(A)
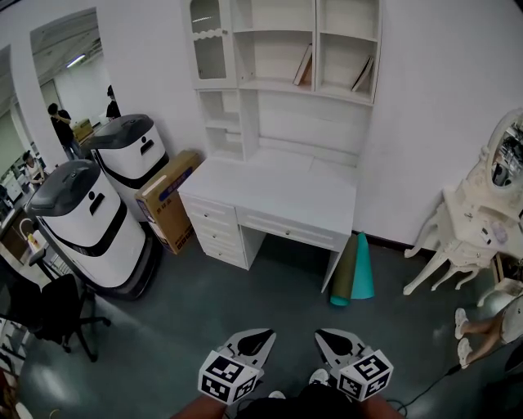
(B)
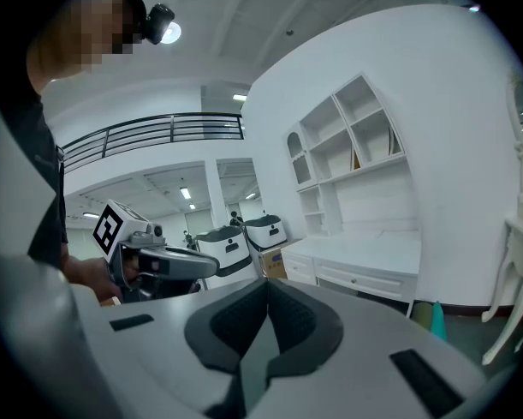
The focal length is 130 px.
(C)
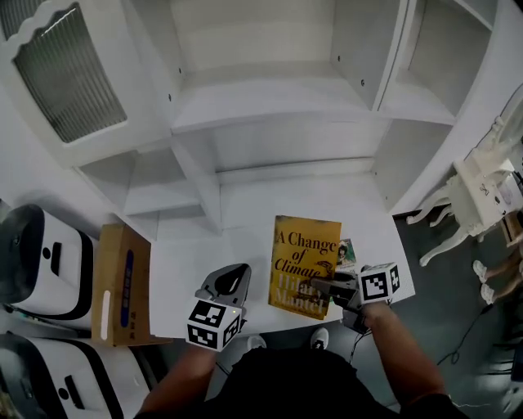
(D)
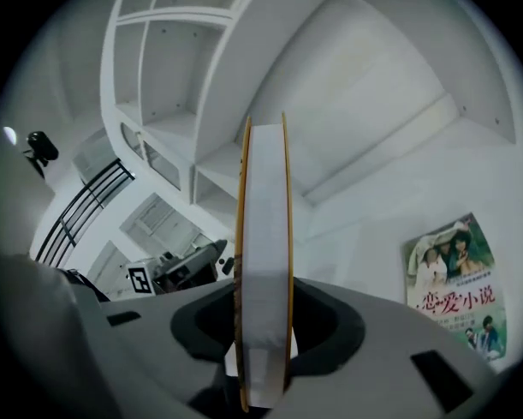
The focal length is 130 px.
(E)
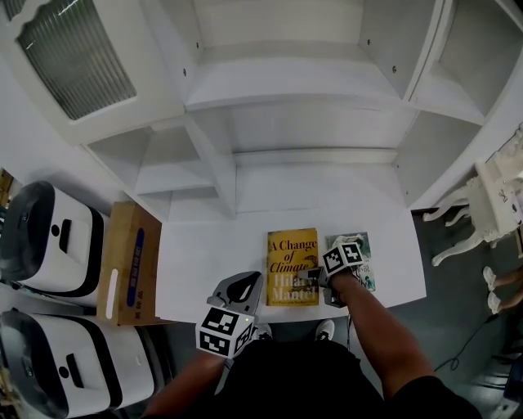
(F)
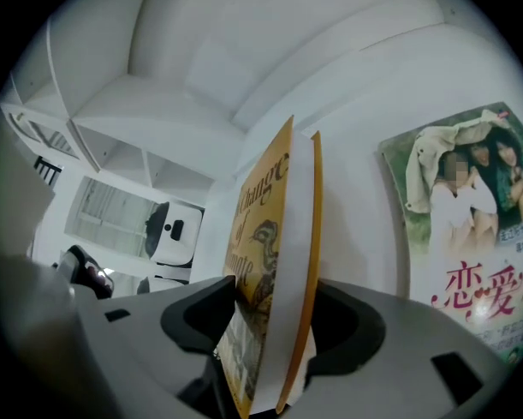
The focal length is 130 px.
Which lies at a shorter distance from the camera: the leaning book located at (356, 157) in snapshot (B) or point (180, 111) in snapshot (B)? The leaning book located at (356, 157) in snapshot (B) is closer to the camera.
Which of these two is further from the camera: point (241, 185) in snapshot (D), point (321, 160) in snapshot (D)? Point (321, 160) in snapshot (D) sits farther back.
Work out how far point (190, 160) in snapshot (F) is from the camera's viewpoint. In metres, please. The camera is 0.294 meters from point (190, 160) in snapshot (F).
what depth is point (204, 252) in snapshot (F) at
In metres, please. Maybe 0.405 meters.
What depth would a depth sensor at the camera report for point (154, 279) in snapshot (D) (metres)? It's roughly 0.193 meters from the lens.
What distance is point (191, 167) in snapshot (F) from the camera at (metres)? Maybe 0.297 meters.
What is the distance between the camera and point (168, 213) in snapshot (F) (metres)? Roughly 0.932 meters from the viewpoint.
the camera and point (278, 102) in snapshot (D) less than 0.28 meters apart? No.
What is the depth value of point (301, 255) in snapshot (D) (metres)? Estimated at 0.451 meters.
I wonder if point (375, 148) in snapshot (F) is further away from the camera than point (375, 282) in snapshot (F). Yes.
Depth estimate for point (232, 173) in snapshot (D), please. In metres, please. 0.465 meters or so.
